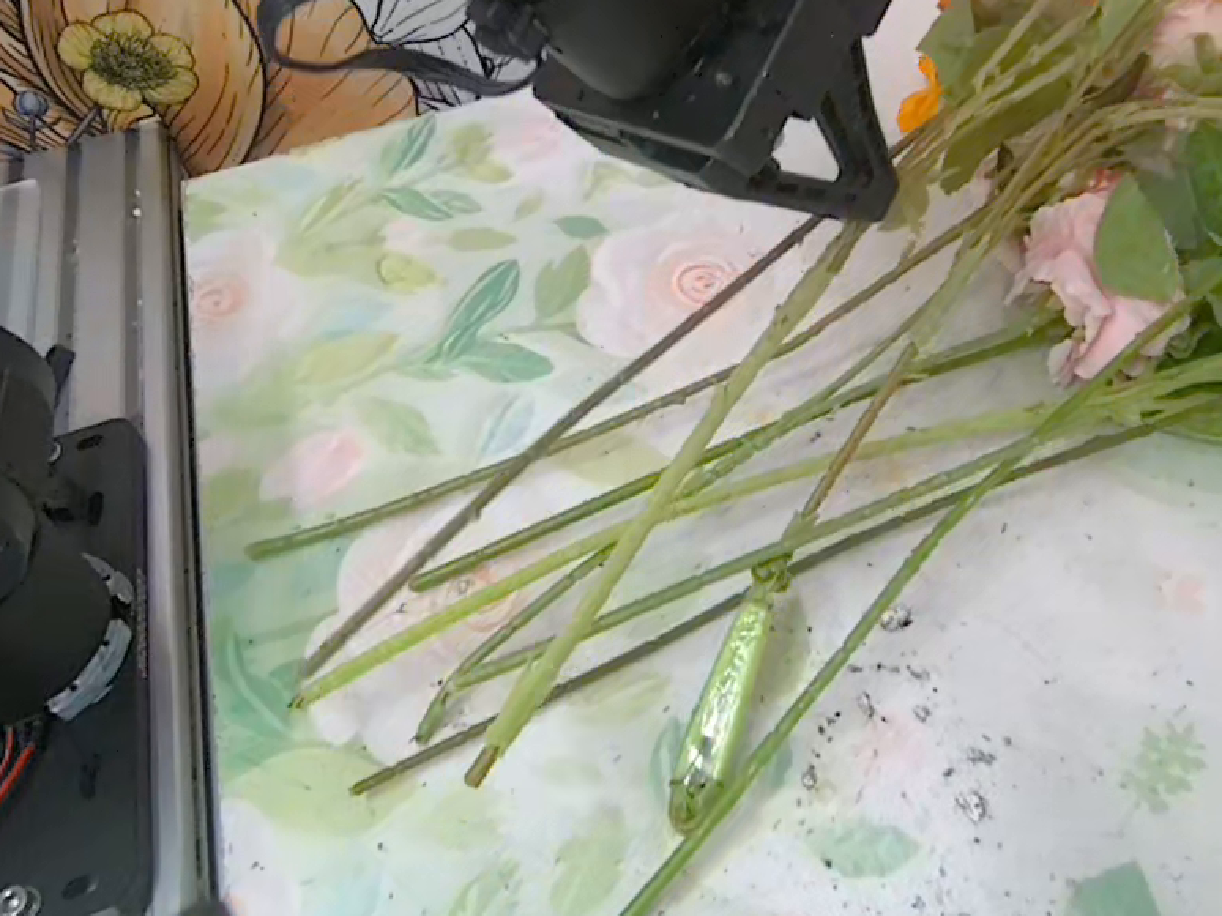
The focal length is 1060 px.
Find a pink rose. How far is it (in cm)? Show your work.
Position in the image: (1109, 319)
Endpoints: (1060, 201), (1116, 355)
Size in pixels = √((1116 - 1060)² + (355 - 201)²) = 164 px
Physical size ≈ 6.6 cm
Depth = focal length · physical size / size in pixels = 1060 · 6.6 / 164 = 42.7 cm
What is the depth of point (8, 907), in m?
0.341
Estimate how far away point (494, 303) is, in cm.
50.8
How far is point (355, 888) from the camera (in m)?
0.350
